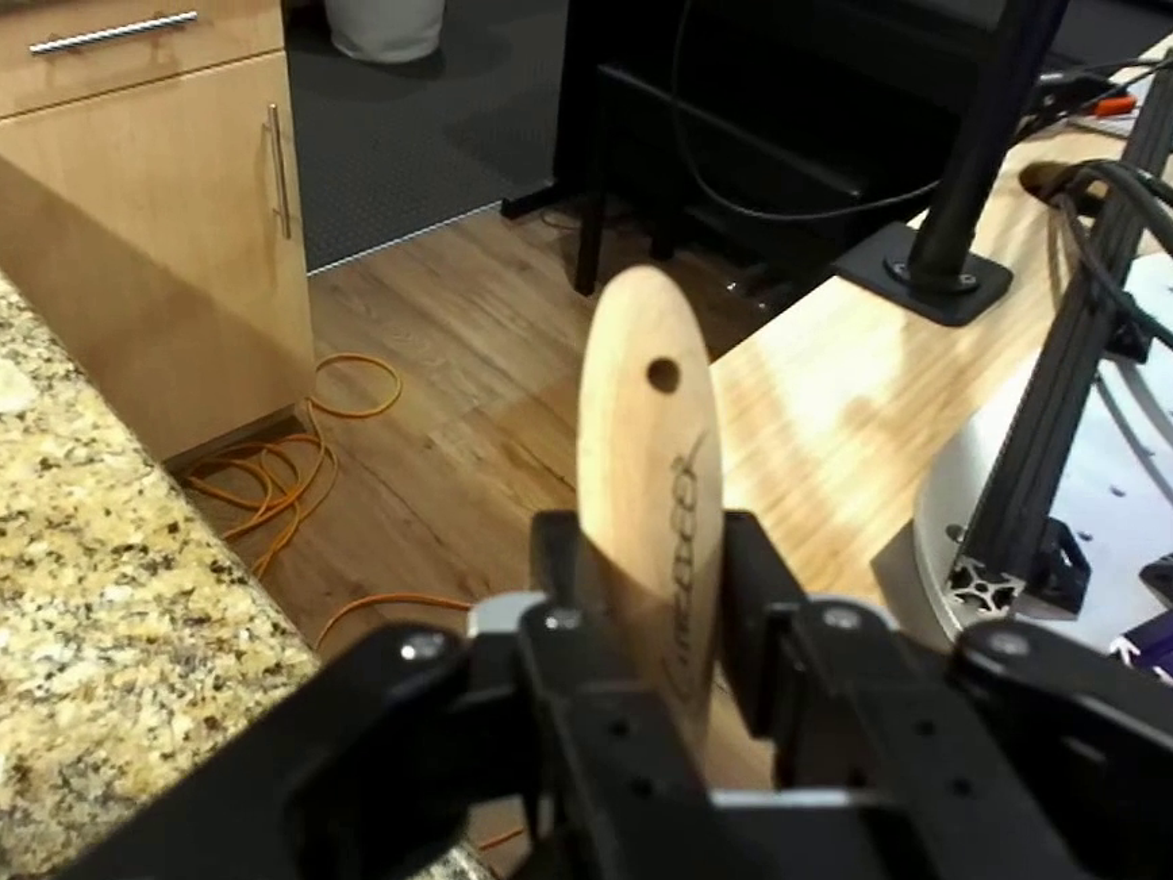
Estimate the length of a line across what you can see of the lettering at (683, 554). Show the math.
Actual span ~ 3.8 cm
Opposite edges: (679, 699), (686, 453)
Apparent span = sqrt((686 - 679)**2 + (699 - 453)**2) = 246 px
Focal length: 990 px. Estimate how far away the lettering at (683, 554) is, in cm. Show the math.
Depth = focal length * actual span / apparent span = 990 * 3.8 / 246 = 15.3 cm
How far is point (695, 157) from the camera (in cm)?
179.8
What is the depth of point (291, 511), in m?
1.663
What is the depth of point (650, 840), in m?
0.080
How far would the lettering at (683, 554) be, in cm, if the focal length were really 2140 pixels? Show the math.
Depth = focal length * actual span / apparent span = 2140 * 3.8 / 246 = 33.1 cm
